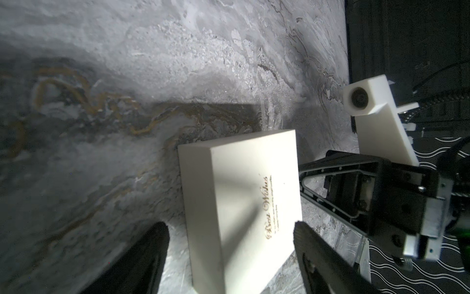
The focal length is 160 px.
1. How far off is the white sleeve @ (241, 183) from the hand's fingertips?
The white sleeve @ (241, 183) is 27 mm away.
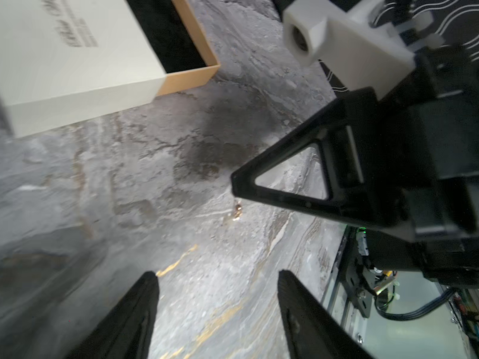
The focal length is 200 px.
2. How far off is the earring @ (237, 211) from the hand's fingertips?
The earring @ (237, 211) is 106 mm away.
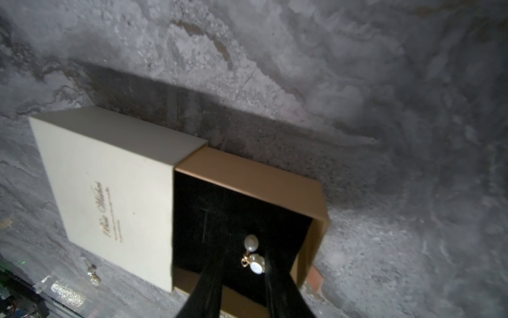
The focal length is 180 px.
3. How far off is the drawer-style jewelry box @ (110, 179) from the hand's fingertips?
The drawer-style jewelry box @ (110, 179) is 84 mm away.
